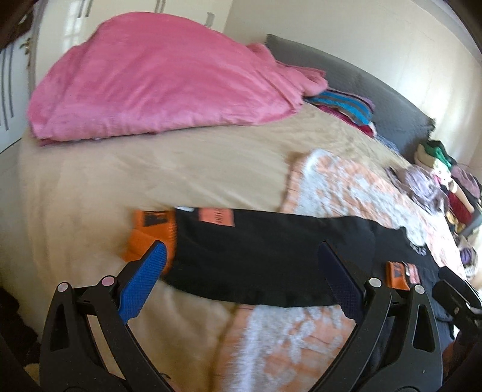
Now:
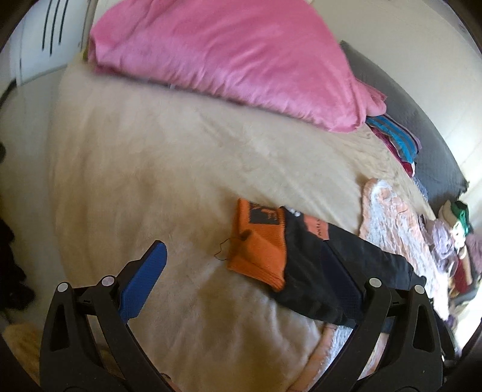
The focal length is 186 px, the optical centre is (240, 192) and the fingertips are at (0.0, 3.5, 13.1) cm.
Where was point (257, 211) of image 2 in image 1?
[151, 216]
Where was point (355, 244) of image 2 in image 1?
[273, 221]
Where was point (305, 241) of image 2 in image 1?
[197, 231]
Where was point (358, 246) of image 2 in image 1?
[277, 222]
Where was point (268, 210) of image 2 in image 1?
[160, 213]
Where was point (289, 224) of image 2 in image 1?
[179, 219]
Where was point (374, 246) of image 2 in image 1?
[303, 216]
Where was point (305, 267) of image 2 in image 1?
[196, 252]
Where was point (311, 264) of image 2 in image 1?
[205, 249]
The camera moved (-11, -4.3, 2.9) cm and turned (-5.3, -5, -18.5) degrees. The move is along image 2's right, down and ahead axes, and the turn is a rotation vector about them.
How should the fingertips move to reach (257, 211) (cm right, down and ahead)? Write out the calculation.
Same point in image 1: (151, 216)
Lens distortion: too large to triangulate
Estimated depth ≈ 18.8 cm
Right of the camera = (x - centre x) · depth / focal length = (257 - 240) · 18.8 / 186 = 1.7 cm
Down from the camera = (y - centre y) · depth / focal length = (211 - 192) · 18.8 / 186 = 1.9 cm
From the fingertips = (right, down, depth) - fingertips = (1.7, 1.9, 18.8) - (0.0, 3.5, 13.1) = (1.7, -1.6, 5.7) cm
Between the fingers? no
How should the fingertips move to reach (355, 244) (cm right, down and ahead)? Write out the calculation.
Same point in image 1: (273, 221)
Lens distortion: too large to triangulate
Estimated depth ≈ 22.0 cm
Right of the camera ≈ 16.2 cm
Down from the camera ≈ 7.3 cm
From the fingertips = (right, down, depth) - fingertips = (16.2, 7.3, 22.0) - (0.0, 3.5, 13.1) = (16.2, 3.8, 8.9) cm
Between the fingers? no
